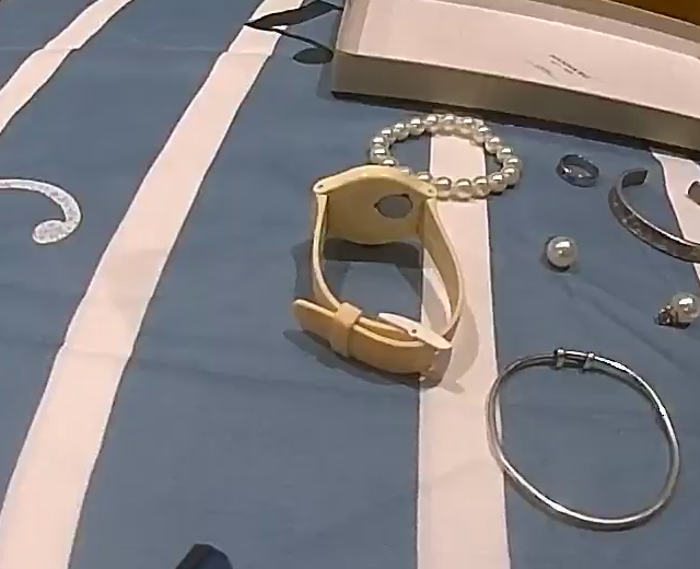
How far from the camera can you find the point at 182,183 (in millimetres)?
302

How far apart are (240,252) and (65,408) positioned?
0.313ft

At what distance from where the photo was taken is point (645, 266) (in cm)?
28.9

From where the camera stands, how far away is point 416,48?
424 millimetres

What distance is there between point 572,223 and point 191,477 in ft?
0.680

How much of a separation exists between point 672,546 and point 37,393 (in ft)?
0.729

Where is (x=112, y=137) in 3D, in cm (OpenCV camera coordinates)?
(-12.5, -7.6, 32.7)

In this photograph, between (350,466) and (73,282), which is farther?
(73,282)

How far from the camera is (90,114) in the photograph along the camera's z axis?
0.343 m

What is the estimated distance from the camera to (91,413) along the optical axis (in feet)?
0.699

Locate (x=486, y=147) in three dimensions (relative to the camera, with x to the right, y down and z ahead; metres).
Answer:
(0.068, -0.072, 0.339)

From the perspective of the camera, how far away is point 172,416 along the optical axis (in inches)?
8.47

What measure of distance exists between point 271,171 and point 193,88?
96 mm

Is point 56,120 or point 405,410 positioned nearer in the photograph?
point 405,410

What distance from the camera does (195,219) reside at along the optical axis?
0.285m

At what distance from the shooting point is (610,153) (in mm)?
357

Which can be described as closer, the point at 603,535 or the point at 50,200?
the point at 603,535
